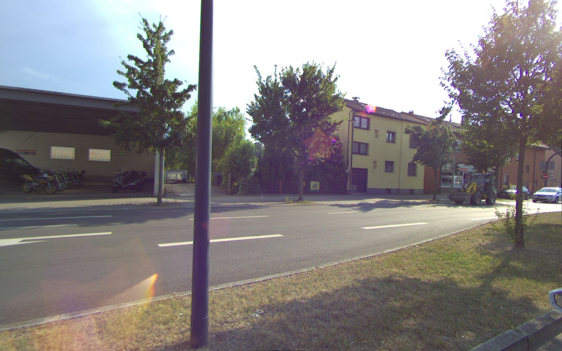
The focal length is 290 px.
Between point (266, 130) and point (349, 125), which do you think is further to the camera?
point (349, 125)

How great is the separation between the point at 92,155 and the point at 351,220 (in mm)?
31935

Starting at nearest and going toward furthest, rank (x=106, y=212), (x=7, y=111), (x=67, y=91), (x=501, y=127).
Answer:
(x=501, y=127) → (x=106, y=212) → (x=67, y=91) → (x=7, y=111)

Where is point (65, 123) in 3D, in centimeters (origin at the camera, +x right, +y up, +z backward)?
(-1827, 438, -2418)

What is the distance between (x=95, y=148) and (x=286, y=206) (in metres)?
27.5

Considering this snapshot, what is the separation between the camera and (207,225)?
829cm

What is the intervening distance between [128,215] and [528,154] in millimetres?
52937

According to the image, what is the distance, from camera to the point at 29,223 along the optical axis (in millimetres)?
7912

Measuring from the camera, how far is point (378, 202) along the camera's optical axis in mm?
17708

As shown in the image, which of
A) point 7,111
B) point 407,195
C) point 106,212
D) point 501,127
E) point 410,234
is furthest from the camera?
point 407,195

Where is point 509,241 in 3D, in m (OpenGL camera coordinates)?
(5.11, -1.38, -6.51)

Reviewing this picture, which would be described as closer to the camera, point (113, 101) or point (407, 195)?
point (113, 101)

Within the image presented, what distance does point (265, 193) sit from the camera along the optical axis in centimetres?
2028

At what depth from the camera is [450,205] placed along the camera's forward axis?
17158 millimetres

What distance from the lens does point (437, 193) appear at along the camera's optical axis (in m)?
29.5

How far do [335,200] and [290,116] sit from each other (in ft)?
19.3

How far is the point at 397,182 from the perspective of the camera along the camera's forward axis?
28440mm

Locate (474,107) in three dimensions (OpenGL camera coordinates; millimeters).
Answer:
(3757, 1331, -5664)

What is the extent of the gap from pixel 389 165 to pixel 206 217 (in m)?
22.8

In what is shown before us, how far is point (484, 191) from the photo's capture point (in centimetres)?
2202

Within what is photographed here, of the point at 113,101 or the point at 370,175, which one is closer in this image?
the point at 113,101

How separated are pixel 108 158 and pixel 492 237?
3530cm

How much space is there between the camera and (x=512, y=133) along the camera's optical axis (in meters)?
5.48
